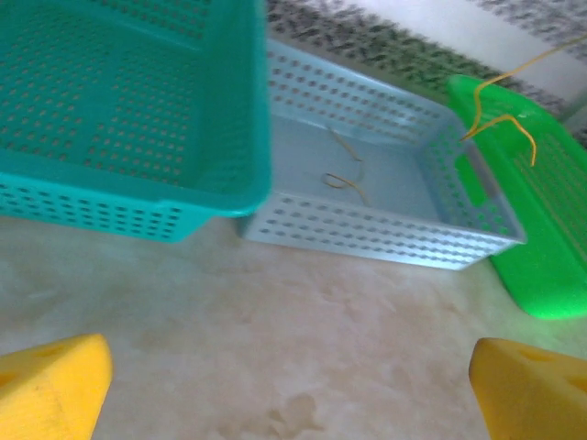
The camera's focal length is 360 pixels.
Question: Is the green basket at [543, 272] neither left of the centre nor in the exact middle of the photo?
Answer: yes

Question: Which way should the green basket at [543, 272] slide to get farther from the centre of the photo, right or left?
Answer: right

